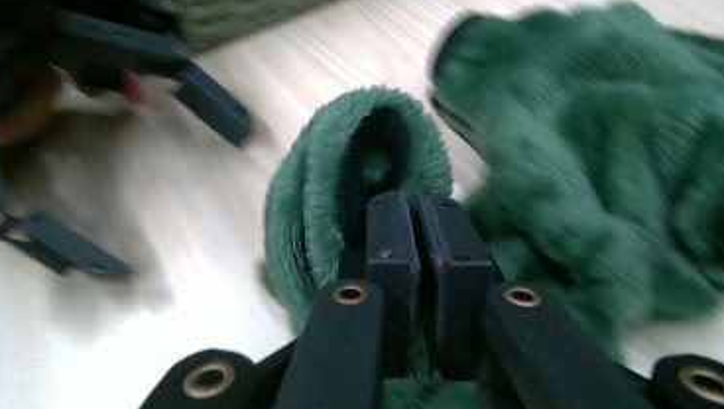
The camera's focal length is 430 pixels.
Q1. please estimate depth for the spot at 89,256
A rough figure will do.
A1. Its depth is about 15 cm.

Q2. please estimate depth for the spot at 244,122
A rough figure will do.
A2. Its depth is about 20 cm.

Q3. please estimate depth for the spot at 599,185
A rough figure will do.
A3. Its depth is about 13 cm.

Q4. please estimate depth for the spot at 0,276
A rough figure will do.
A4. Its depth is about 18 cm.

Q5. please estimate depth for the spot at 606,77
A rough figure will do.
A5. Its depth is about 15 cm.

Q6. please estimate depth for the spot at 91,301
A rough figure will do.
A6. Its depth is about 17 cm.

